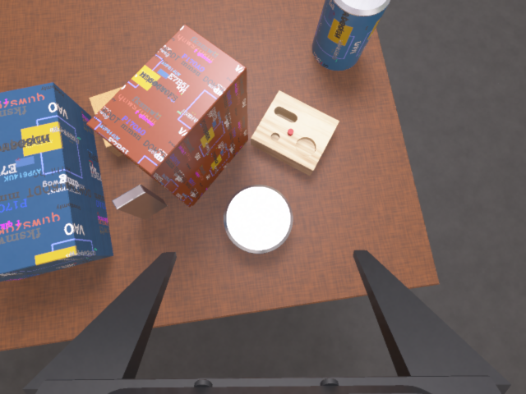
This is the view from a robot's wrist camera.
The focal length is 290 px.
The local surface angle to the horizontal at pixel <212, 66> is 0°.
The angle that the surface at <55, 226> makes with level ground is 0°.
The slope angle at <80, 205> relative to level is 90°.
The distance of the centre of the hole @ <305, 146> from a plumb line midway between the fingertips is 16 cm.
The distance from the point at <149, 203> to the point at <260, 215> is 13 cm.
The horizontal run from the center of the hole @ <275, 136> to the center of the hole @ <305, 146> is 4 cm.
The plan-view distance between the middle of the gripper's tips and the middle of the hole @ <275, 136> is 16 cm.
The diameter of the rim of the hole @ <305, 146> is 3 cm.
